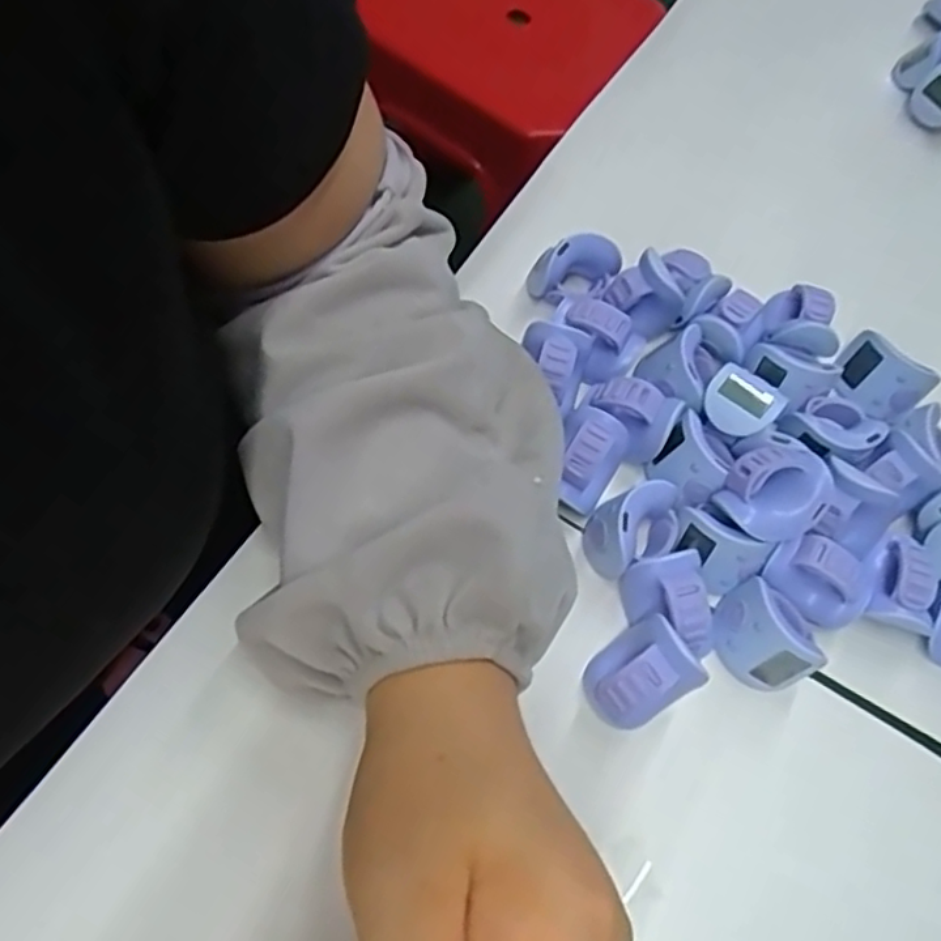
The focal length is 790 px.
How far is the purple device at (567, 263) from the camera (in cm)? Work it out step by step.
Edges: (526, 282), (620, 252)
Real size ≈ 4.5 cm
Size in pixels = sqrt((620 - 526)^2 + (282 - 252)^2) = 99 px
Depth = focal length * real size / size in pixels = 790 * 4.5 / 99 = 35.9 cm
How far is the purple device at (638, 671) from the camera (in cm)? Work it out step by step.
Edges: (591, 706), (684, 643)
Real size ≈ 4.0 cm
Size in pixels = sqrt((684 - 591)^2 + (706 - 643)^2) = 112 px
Depth = focal length * real size / size in pixels = 790 * 4.0 / 112 = 28.2 cm
